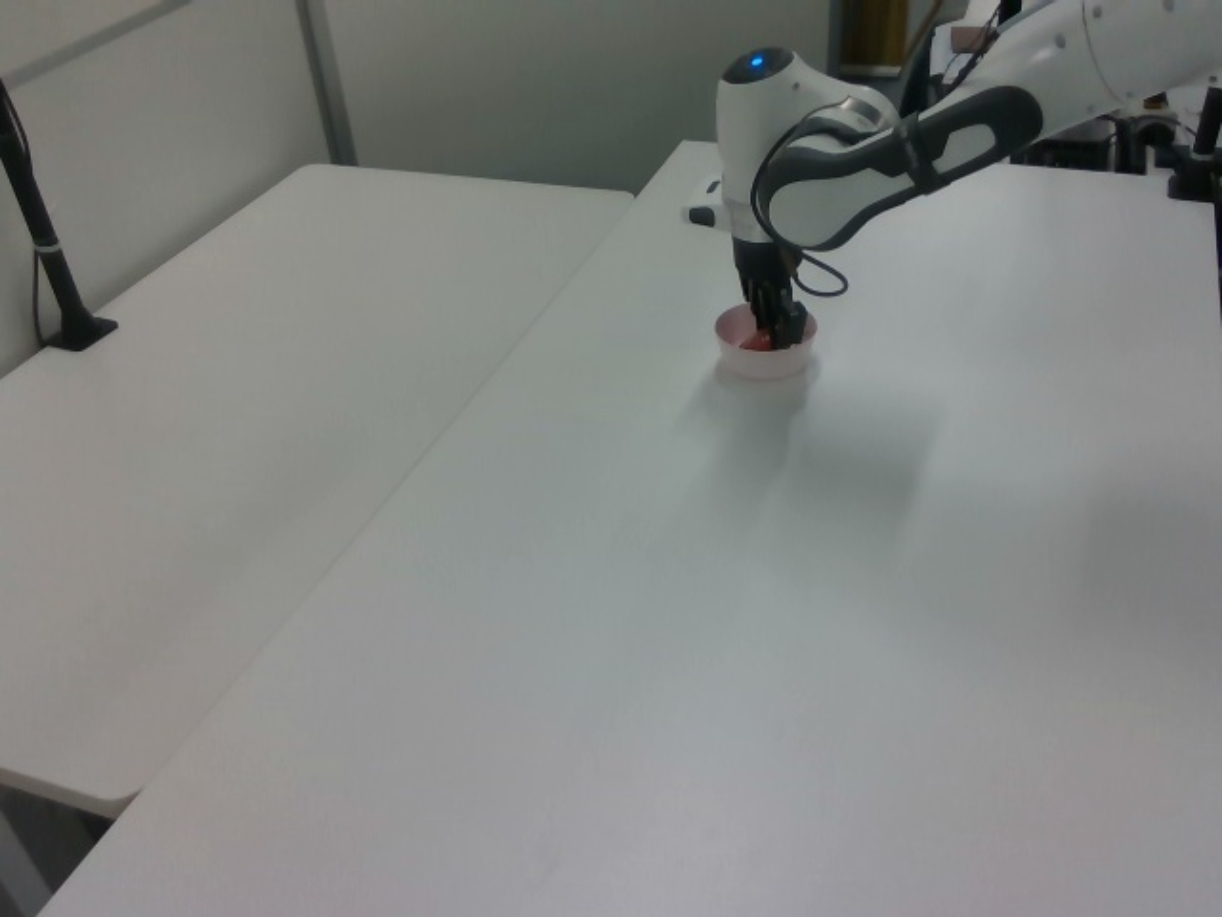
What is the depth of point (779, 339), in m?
1.29
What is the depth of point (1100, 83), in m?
0.91
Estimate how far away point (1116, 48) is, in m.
0.89
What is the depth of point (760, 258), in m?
1.22
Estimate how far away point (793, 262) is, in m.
1.24
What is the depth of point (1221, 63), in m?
0.89
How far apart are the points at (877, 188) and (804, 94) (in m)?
0.14
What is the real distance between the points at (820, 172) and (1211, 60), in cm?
30.9
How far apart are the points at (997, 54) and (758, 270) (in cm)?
35.5
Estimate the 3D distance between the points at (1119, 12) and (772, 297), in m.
0.47
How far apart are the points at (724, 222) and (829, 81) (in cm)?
18.1
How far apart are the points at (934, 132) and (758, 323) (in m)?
0.42
